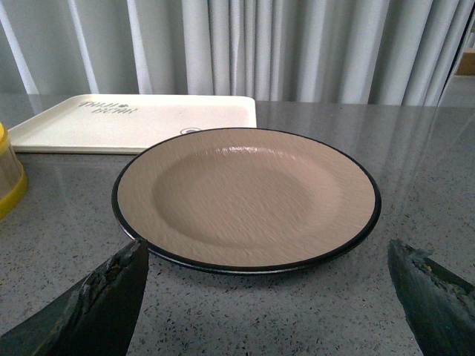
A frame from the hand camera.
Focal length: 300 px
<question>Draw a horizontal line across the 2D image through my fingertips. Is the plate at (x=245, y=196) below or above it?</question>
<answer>Above.</answer>
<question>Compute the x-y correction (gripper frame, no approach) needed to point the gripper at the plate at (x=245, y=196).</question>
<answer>Left 0.001 metres; down 0.089 metres.</answer>
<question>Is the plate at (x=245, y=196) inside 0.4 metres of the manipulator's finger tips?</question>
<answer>Yep.</answer>
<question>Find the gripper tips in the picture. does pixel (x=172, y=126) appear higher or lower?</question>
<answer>Higher.</answer>
